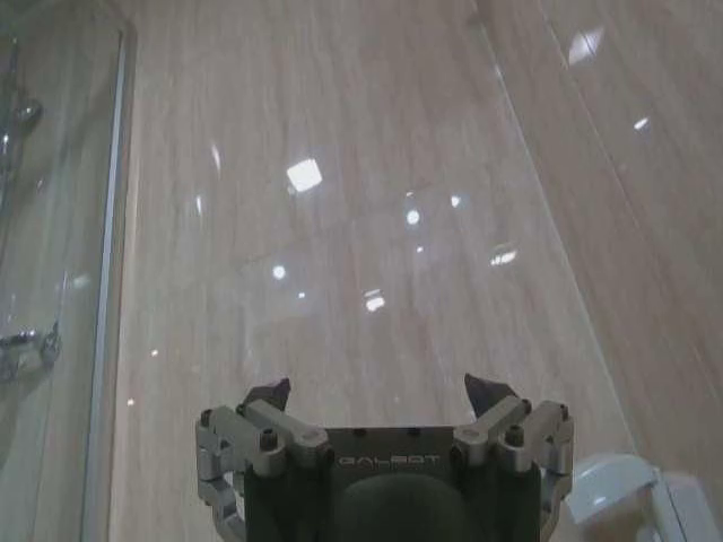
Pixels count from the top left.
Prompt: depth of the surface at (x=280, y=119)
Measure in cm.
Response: 93.5cm

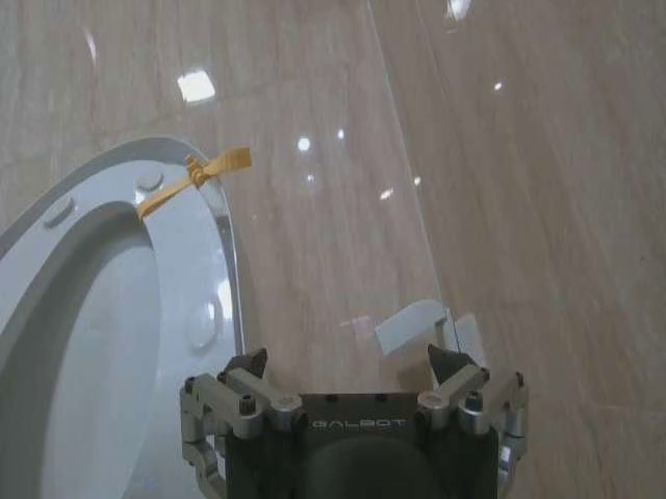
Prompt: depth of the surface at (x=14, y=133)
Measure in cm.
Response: 75.2cm

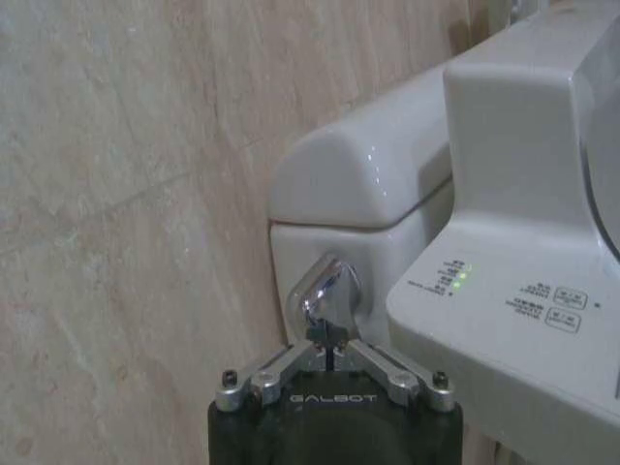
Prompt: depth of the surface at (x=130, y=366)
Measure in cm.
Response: 32.3cm

